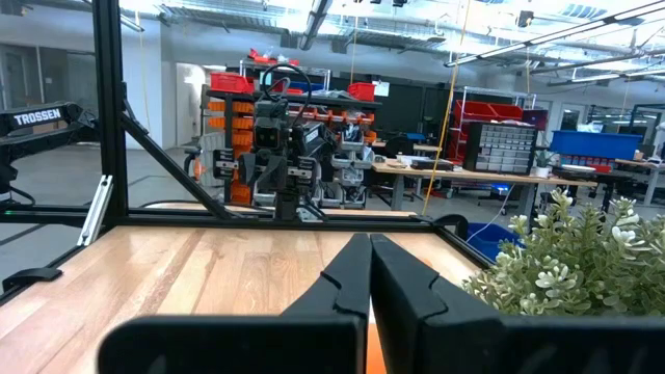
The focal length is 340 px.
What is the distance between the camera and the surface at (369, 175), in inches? roughly 94.1in
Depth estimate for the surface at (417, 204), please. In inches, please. roughly 137.1in
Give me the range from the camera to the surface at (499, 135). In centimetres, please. roughly 242.5cm
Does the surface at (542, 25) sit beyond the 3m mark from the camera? yes
